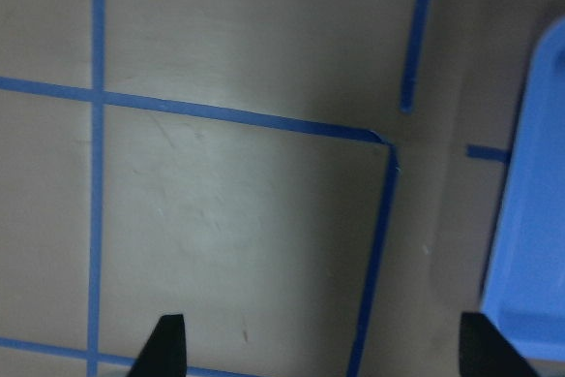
### If I'm looking through this camera, how far away is the blue tray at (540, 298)?
The depth of the blue tray is 39.3 centimetres.

### To get my fingers lined up with the blue tray, which way and how far do I move sideways?
In the left-right direction, the blue tray is displaced from the claw by 20.6 centimetres right.

